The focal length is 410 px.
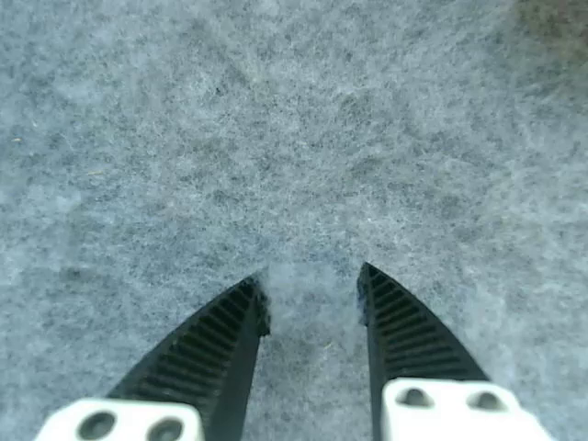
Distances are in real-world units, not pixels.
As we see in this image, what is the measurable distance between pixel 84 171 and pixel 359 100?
0.093 metres

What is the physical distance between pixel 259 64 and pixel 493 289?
0.102 metres

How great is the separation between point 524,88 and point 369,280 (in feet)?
0.255

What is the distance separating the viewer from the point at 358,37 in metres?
0.133

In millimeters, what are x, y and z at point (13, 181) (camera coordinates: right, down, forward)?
(-93, -13, 138)

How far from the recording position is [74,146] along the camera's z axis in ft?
0.450

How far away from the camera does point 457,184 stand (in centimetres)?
13.0

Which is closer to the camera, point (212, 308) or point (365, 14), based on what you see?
point (212, 308)

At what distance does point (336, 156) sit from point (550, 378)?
94 millimetres

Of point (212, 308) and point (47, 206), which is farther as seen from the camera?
point (47, 206)

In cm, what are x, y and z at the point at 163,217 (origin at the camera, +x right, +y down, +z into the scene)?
(-4.2, -0.1, 13.5)

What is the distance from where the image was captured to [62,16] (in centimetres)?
13.8

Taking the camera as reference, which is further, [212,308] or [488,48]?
[488,48]

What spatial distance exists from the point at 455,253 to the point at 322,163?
5.0 centimetres

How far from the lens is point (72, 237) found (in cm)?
13.6

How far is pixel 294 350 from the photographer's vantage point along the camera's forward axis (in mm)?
131

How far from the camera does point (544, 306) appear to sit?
4.99 inches

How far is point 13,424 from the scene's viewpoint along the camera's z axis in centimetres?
13.4

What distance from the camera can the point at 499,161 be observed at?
129 millimetres

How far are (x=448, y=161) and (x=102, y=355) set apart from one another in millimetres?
126

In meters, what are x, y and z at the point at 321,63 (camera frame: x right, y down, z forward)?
(0.009, -0.050, 0.134)
